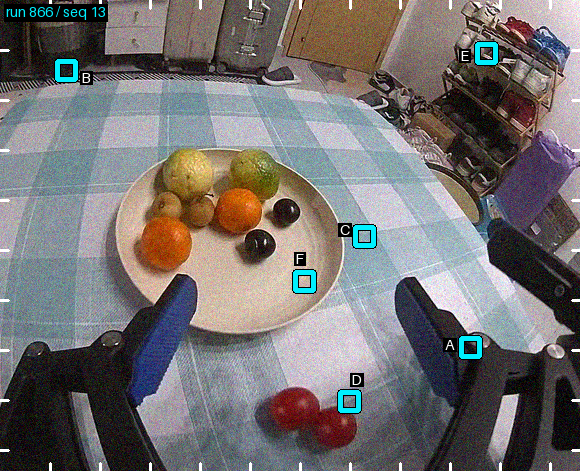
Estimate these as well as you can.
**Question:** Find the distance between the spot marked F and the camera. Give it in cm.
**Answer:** 27.1 cm

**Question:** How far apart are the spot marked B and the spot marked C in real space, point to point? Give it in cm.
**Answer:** 185.0 cm

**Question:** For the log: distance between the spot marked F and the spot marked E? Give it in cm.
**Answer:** 183.9 cm

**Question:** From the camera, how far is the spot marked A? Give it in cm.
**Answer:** 7.1 cm

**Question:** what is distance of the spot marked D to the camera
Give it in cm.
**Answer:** 21.7 cm

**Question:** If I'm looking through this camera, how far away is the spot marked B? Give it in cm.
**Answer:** 113.3 cm

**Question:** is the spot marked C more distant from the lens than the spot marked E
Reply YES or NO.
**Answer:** NO

